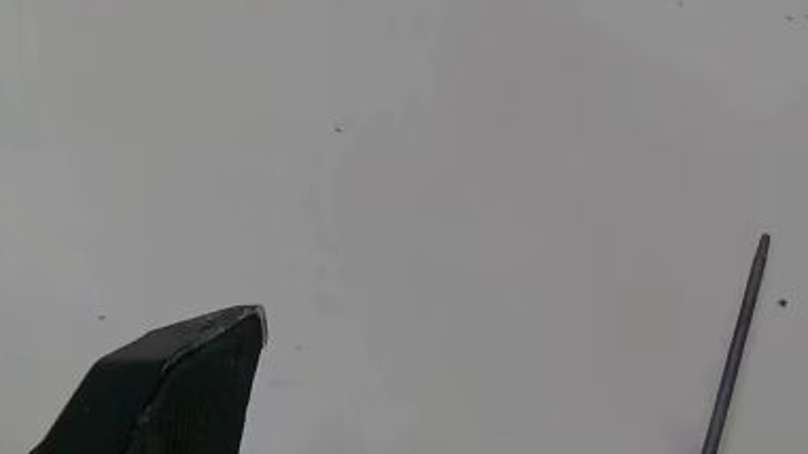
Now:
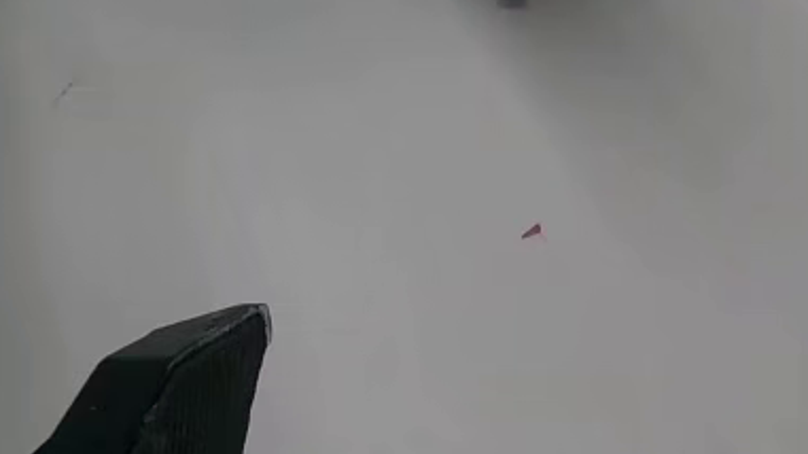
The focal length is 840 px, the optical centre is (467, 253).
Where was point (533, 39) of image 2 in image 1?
out of view
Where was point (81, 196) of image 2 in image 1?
out of view
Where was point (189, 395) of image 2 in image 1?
on the gripper
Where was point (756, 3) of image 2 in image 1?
out of view
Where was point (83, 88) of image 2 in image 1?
out of view
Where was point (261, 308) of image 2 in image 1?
on the gripper
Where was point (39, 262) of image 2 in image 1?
out of view
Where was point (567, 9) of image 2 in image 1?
out of view
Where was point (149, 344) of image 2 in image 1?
on the gripper
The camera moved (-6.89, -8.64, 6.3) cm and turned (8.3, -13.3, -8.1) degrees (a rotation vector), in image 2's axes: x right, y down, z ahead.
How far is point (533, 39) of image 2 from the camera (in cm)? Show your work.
Same point in image 1: out of view, so can't triangulate
Depth by eye ~ 28.3 cm
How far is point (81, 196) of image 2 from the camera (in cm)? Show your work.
Same point in image 1: out of view, so can't triangulate
Depth by eye ~ 23.9 cm
